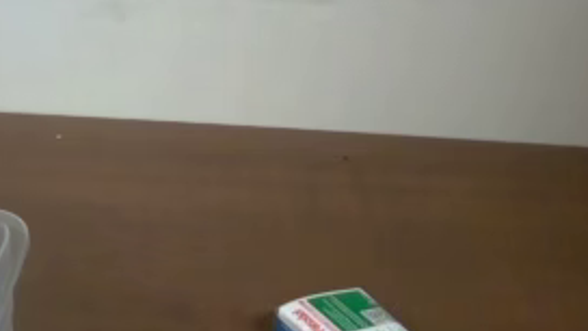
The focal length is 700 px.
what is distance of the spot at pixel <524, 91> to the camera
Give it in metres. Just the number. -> 0.641
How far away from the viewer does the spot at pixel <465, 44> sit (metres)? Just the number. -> 0.616
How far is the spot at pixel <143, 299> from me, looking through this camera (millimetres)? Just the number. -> 390
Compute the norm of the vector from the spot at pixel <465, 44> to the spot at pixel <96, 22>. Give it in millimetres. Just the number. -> 308
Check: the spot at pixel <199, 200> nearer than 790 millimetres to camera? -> Yes.
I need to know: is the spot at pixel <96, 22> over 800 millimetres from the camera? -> No.
